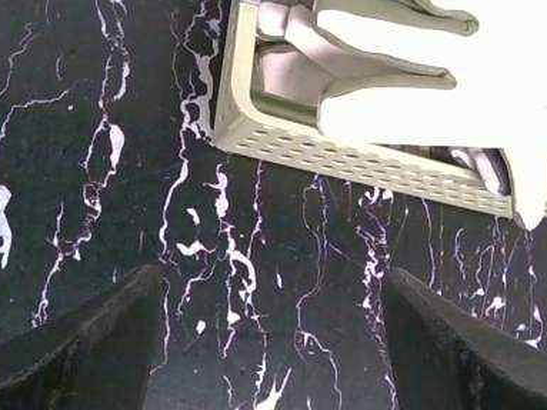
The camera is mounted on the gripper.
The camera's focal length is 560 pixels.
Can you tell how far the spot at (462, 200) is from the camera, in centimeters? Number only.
41.1
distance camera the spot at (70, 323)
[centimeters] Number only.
10.2
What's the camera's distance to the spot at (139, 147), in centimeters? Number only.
34.5
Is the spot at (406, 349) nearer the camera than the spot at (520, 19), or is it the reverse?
spot at (406, 349)
